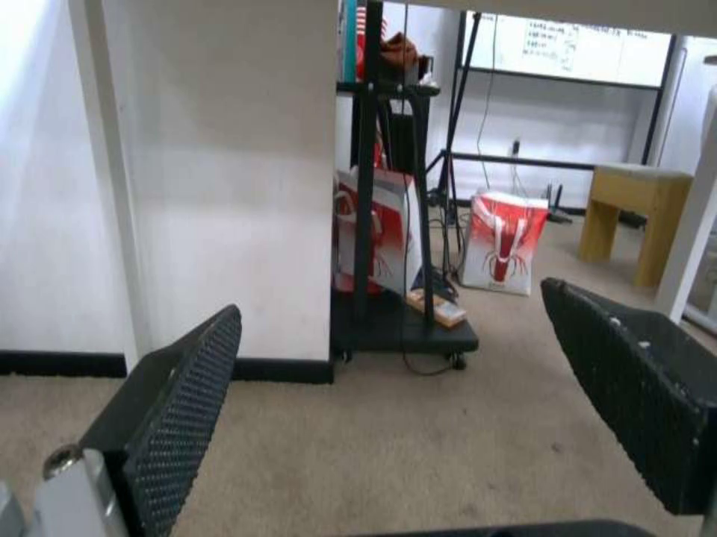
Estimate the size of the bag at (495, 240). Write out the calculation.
Physical size ≈ 27.8 cm
Edge pixels: (464, 235), (535, 247)
Size in pixels = sqrt((535 - 464)^2 + (247 - 235)^2) = 72 px
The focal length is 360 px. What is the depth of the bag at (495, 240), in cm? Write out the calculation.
Depth = focal length * physical size / size in pixels = 360 * 27.8 / 72 = 139.0 cm
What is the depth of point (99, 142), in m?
0.688
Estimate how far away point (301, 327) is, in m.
0.896
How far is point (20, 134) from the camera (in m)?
0.743
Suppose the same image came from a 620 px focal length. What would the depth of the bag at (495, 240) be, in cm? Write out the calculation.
Depth = focal length * physical size / size in pixels = 620 * 27.8 / 72 = 239.4 cm
